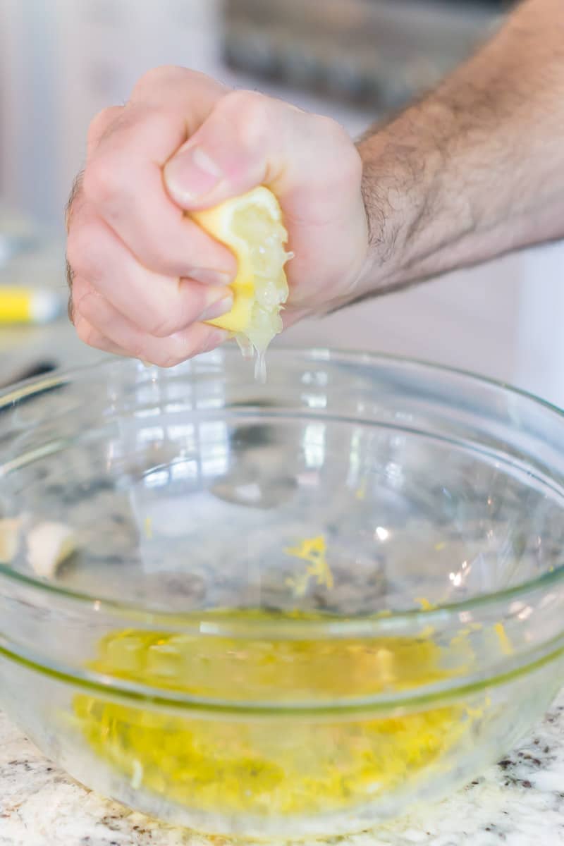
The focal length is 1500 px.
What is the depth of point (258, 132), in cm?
47.2
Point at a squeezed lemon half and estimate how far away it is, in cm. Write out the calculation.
Pixel: (254, 266)
Edges: (246, 194), (259, 359)
Apparent size = sqrt((259 - 246)^2 + (359 - 194)^2) = 166 px
Actual size: about 5.6 cm
Depth = focal length * actual size / apparent size = 1500 * 5.6 / 166 = 50.6 cm
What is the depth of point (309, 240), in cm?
53.5
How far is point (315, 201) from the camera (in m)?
0.513
